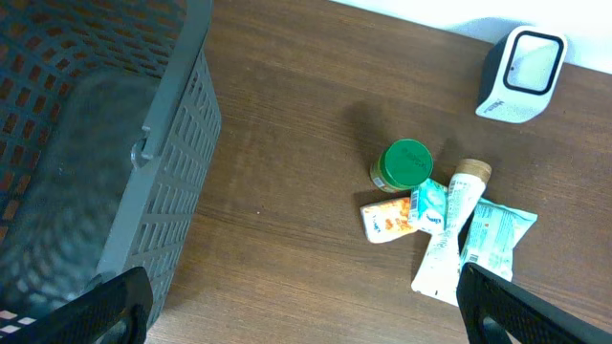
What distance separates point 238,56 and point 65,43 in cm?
23.7

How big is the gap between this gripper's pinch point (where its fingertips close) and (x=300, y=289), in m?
0.40

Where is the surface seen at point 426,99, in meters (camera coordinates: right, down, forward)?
(0.202, -0.125, 0.526)

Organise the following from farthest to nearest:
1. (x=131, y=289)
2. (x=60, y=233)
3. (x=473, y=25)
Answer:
(x=473, y=25) → (x=60, y=233) → (x=131, y=289)

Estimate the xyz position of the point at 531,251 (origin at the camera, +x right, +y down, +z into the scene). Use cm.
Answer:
(35.6, 12.6, 49.0)

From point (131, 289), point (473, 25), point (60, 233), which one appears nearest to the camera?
point (131, 289)

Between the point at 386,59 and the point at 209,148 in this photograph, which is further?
the point at 386,59

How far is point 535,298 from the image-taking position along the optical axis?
0.227ft

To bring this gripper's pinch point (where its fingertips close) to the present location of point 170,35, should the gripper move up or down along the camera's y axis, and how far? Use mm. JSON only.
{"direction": "up", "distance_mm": 199}

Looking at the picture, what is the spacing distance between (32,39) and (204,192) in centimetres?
28.3

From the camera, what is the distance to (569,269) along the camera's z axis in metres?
0.49

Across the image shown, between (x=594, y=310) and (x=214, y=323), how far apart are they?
0.58m

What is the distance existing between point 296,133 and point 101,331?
44.4 centimetres

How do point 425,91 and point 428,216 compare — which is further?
point 425,91

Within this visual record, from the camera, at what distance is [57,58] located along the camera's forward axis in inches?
16.55

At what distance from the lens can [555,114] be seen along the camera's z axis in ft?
1.74

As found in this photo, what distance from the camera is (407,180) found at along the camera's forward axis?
1.371 feet

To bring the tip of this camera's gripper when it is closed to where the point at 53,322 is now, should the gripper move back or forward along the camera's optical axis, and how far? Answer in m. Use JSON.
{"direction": "back", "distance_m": 0.030}

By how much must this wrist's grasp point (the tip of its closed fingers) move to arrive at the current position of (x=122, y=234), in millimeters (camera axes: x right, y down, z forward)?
(-125, 8, 114)

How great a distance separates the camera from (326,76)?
0.53m

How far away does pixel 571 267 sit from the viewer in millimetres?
489

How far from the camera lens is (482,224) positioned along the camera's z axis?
46.2cm

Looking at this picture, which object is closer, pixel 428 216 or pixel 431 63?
pixel 428 216

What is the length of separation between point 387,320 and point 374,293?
1.71 inches

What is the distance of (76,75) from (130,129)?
11.5 centimetres

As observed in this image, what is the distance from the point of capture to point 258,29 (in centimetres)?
53.5

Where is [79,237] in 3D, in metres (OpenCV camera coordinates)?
(-0.323, 0.091, 0.436)
